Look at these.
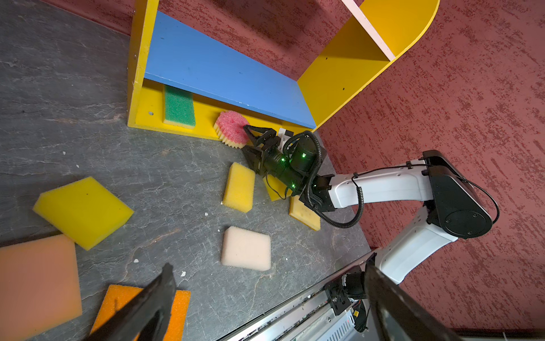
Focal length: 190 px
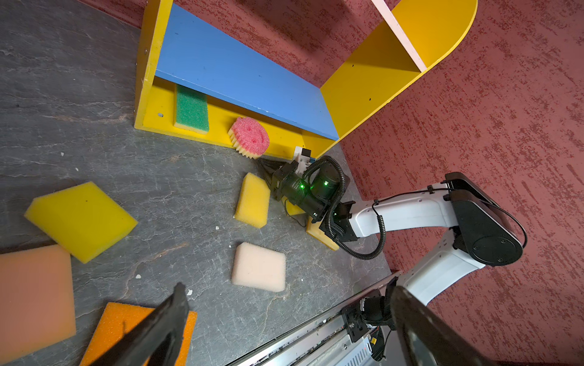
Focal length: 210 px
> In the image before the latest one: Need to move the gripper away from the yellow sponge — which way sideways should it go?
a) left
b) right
b
